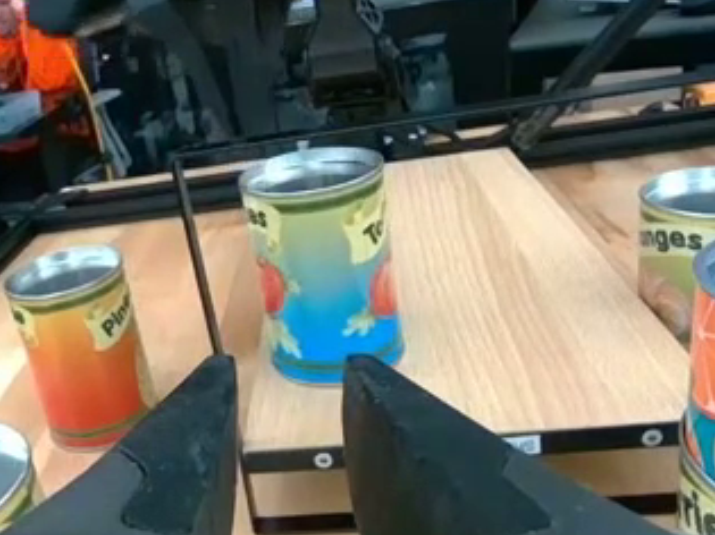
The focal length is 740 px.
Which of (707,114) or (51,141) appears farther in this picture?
(51,141)

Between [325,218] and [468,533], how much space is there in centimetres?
25.9

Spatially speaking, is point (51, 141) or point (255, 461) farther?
point (51, 141)

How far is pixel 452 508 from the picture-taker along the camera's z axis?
0.07 metres

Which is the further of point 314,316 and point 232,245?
point 232,245

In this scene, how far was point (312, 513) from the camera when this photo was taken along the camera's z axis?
32.8cm

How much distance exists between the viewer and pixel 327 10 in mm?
668

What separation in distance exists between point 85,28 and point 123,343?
0.553 feet

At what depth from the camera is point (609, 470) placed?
320mm

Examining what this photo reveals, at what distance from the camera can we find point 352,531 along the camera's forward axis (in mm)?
331

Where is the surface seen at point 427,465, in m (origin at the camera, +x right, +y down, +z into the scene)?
(0.006, 0.019, 0.075)

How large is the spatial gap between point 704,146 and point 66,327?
0.63 metres

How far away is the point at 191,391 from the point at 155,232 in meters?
0.66

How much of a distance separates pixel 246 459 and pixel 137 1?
0.22 metres

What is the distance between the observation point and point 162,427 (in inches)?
3.04

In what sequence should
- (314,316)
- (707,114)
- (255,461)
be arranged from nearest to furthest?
(255,461) < (314,316) < (707,114)

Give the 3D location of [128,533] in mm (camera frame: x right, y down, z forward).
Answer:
(-18, 21, 56)

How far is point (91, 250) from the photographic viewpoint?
40.9 cm

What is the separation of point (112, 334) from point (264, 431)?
11.3cm

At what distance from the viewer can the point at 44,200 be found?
789 millimetres

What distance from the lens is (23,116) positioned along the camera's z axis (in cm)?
176.1

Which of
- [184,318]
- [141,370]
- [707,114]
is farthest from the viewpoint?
[707,114]

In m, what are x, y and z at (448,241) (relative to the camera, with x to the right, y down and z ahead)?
(0.056, -0.017, 0.503)
